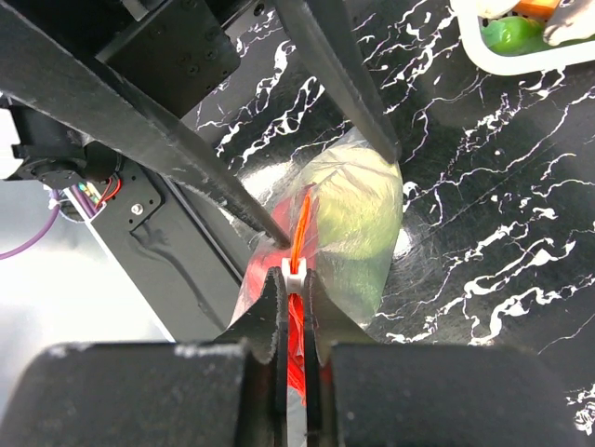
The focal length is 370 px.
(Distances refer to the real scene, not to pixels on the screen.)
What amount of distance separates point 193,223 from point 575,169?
438mm

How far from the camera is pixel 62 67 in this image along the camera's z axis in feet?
0.30

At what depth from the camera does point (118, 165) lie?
1.537 ft

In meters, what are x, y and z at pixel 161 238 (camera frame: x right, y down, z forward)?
(-0.184, 0.015, 0.477)

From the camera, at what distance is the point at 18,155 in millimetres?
330

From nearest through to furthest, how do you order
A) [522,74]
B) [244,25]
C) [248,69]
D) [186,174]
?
[186,174] < [244,25] < [522,74] < [248,69]

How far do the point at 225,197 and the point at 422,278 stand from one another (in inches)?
13.26

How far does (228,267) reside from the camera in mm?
465

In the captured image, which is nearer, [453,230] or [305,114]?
[453,230]

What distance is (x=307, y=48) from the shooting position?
12.2cm

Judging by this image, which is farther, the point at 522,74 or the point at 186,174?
the point at 522,74

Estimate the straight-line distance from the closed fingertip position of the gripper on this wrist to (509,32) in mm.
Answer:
303

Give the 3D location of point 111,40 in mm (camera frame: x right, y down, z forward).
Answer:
(-57, -56, 109)

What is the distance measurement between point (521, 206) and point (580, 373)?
19.0cm

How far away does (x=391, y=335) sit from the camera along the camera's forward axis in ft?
1.40

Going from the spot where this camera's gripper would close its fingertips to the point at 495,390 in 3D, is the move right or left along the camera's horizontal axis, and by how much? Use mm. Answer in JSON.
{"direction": "right", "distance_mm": 19}

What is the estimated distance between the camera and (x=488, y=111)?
38.9cm

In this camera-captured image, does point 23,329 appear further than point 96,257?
Yes

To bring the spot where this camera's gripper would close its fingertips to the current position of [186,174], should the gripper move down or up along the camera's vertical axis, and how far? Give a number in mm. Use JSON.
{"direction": "up", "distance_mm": 37}

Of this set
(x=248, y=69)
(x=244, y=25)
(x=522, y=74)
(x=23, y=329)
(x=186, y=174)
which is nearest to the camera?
(x=186, y=174)

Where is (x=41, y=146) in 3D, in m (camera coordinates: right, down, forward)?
(-0.251, -0.078, 0.348)

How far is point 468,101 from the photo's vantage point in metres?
0.39

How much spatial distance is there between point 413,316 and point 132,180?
0.39 metres

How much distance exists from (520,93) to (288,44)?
0.26m

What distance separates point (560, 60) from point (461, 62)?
122mm

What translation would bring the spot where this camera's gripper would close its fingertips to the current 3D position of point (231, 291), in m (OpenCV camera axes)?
(-0.086, 0.062, 0.313)

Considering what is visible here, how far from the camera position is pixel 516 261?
0.39 m
